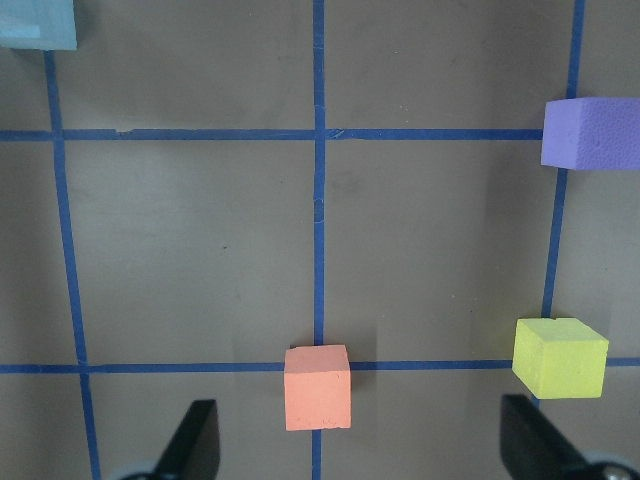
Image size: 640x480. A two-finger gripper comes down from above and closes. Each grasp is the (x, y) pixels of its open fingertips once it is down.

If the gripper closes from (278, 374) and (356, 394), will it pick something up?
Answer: Yes

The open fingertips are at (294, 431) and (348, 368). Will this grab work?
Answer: No

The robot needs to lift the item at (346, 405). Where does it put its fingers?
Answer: [[275, 386], [358, 382]]

